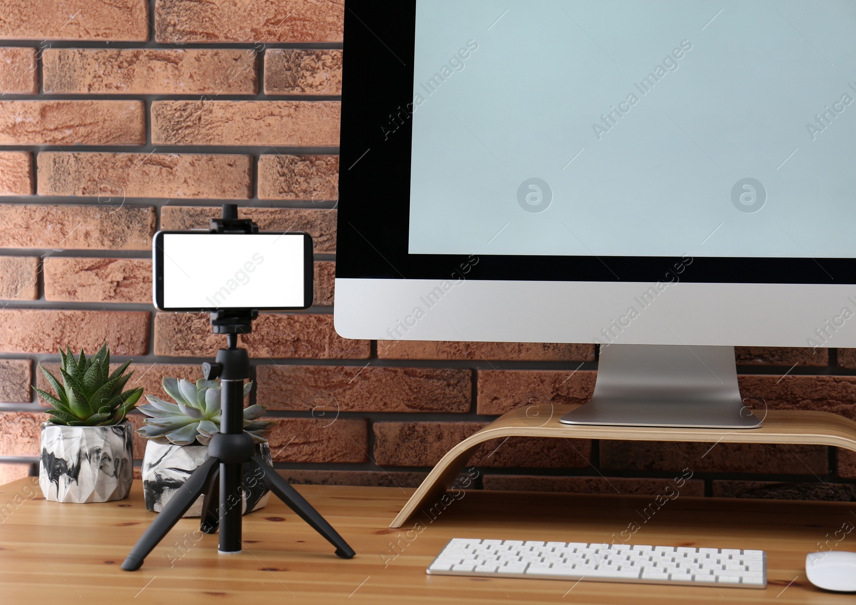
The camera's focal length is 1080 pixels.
<question>Determine the distance from the black tripod near (229, 447) to the keyboard near (600, 563).
A: 225 mm
B: 331 mm
C: 104 mm
D: 153 mm</question>
<answer>B</answer>
<question>Determine the distance from the marble patterned pot near (178, 470) to the smartphone near (233, 270).
A: 285 mm
B: 141 mm
C: 69 mm
D: 578 mm</question>
<answer>A</answer>
<question>Report the longest visible dimension of the keyboard.
A: 157 mm
B: 490 mm
C: 277 mm
D: 89 mm</question>
<answer>C</answer>
<question>How long do you think the black tripod near (229, 447) is?
A: 141 mm
B: 299 mm
C: 67 mm</question>
<answer>B</answer>
